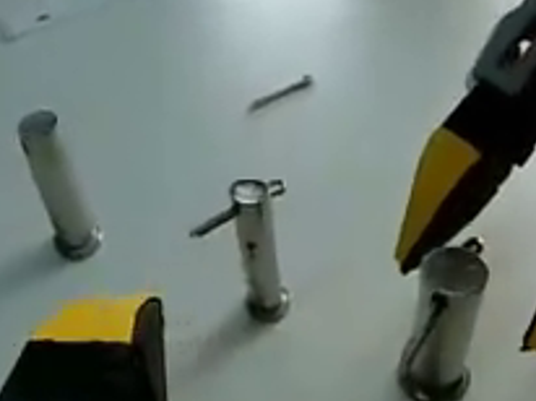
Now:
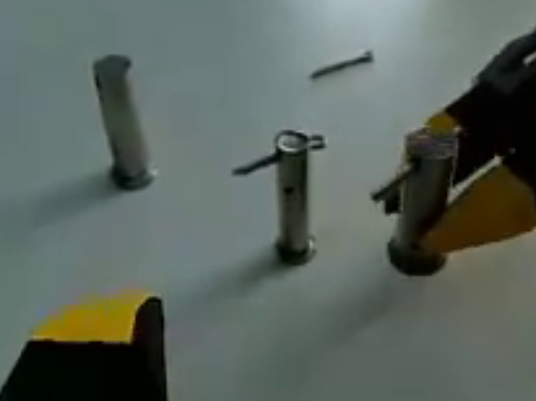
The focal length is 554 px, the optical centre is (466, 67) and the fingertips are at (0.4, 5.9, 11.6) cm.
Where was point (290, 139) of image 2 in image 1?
[246, 189]
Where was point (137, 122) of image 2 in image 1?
[74, 182]
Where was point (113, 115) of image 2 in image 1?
[46, 178]
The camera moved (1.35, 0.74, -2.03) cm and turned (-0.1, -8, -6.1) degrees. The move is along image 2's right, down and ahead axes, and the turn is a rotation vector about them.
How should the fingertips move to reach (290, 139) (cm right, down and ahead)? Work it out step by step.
In image 1: (246, 189)
Lens distortion: too large to triangulate
Depth by eye ≈ 20.0 cm
Right of the camera ≈ -6.6 cm
Down from the camera ≈ 2.7 cm
From the fingertips = (right, down, depth) − fingertips = (-6.6, 2.7, 20.0) − (0.4, 5.9, 11.6) = (-7.0, -3.2, 8.4) cm
If I closed now, would that point be between the fingertips? no
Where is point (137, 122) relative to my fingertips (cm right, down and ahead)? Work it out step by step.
In image 1: (74, 182)
Lens distortion: too large to triangulate
Depth by eye ≈ 22.6 cm
Right of the camera ≈ -15.4 cm
Down from the camera ≈ 2.6 cm
From the fingertips = (right, down, depth) − fingertips = (-15.4, 2.6, 22.6) − (0.4, 5.9, 11.6) = (-15.8, -3.3, 11.0) cm
If I closed now, would that point be between the fingertips? no
